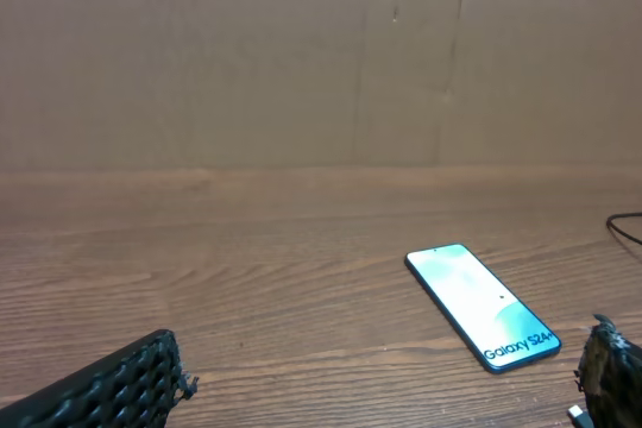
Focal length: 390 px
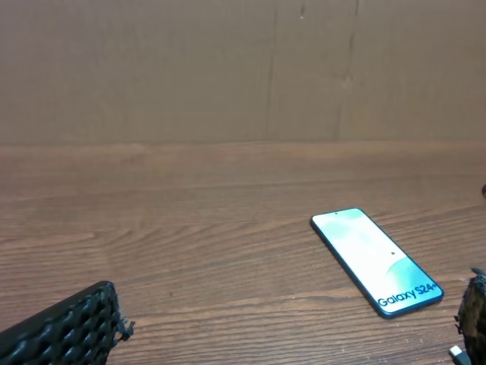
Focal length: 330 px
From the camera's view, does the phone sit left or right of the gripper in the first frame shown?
right
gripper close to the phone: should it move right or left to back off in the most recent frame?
left
